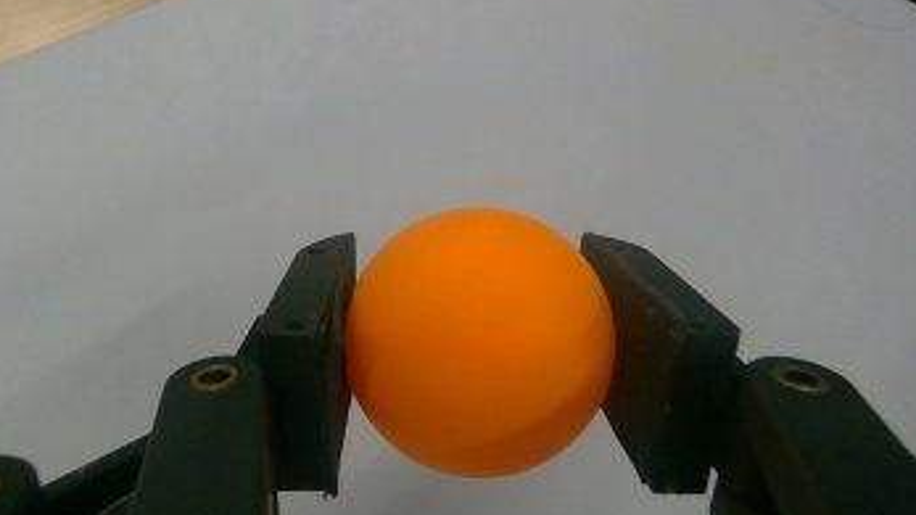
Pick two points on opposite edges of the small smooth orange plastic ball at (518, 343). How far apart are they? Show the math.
Physical size ≈ 4.0 cm
Endpoints: (347, 343), (613, 343)
Size in the image = 613 - 347 = 266 px
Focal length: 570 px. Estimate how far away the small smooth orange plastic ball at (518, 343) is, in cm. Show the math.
Depth = focal length * physical size / size in the image = 570 * 4.0 / 266 = 8.6 cm
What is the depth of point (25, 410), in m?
0.143
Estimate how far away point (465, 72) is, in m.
0.230
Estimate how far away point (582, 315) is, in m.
0.083
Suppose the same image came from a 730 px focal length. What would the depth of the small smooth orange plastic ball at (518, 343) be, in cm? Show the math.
Depth = focal length * physical size / size in the image = 730 * 4.0 / 266 = 11.0 cm
